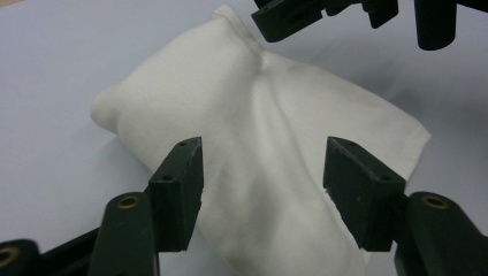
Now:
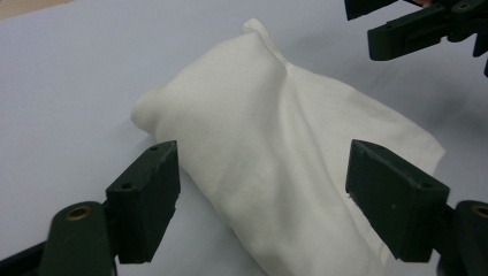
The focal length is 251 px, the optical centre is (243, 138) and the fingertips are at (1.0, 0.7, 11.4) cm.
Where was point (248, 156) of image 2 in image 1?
[213, 152]
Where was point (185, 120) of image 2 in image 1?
[145, 116]
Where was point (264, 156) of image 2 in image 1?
[232, 151]
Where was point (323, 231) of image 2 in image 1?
[299, 229]
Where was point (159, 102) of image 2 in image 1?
[117, 99]
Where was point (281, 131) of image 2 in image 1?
[254, 122]
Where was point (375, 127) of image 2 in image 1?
[356, 113]
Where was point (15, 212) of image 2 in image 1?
out of view
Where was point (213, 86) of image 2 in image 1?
[175, 78]
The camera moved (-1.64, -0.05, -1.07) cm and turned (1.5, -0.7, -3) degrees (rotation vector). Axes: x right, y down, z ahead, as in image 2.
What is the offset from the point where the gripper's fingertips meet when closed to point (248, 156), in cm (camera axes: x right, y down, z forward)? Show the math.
Match in image 1: (213, 152)
Lens distortion: small
Corrected for the turn = (213, 152) rotated by (-1.5, 0.7, 3) degrees = (215, 157)
Shift in x = 215 - 248 = -33 px
Pixels from centre = 215 - 243 = -28 px
Depth = (focal length * move right - pixels from centre * move ahead) / shift = (251 * (-1.64) - (-28) * (-1.07)) / (-33) = (-411.64 - 29.96) / (-33) = -441.6 / (-33) = 13.4 cm
Right of the camera = (x - centre x) * depth / focal length = (248 - 243) * 13.4 / 251 = 0.3 cm
Down from the camera = (y - centre y) * depth / focal length = (156 - 138) * 13.4 / 251 = 1.0 cm
Offset = (right, down, depth) - fingertips = (0.3, 1.0, 13.4) - (1.0, 0.7, 11.4) = (-0.7, 0.3, 2.0) cm
Is that point where the fingertips would close? no
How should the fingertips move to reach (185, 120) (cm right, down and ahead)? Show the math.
Match in image 1: (145, 116)
Lens distortion: small
Corrected for the turn = (145, 116) rotated by (-1.5, 0.7, 3) degrees = (150, 118)
Shift in x = 150 - 185 = -35 px
Pixels from centre = 150 - 243 = -93 px
Depth = (focal length * move right - pixels from centre * move ahead) / shift = (251 * (-1.64) - (-93) * (-1.07)) / (-35) = (-411.64 - 99.51) / (-35) = -511.15 / (-35) = 14.6 cm
Right of the camera = (x - centre x) * depth / focal length = (185 - 243) * 14.6 / 251 = -3.4 cm
Down from the camera = (y - centre y) * depth / focal length = (120 - 138) * 14.6 / 251 = -1.0 cm
Offset = (right, down, depth) - fingertips = (-3.4, -1.0, 14.6) - (1.0, 0.7, 11.4) = (-4.4, -1.7, 3.2) cm
Is that point where the fingertips would close? no
